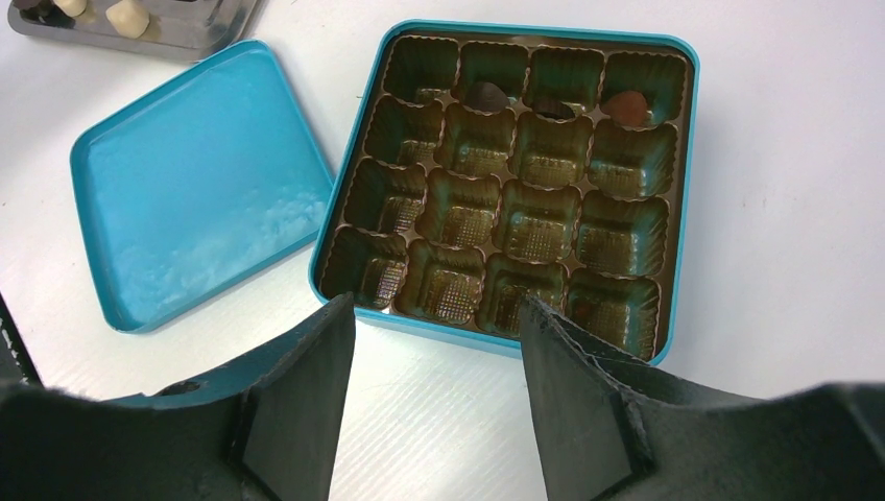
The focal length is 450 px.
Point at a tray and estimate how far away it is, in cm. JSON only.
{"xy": [502, 206], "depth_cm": 26.7}
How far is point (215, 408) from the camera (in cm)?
5.9
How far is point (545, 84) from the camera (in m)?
0.28
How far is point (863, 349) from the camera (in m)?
0.23
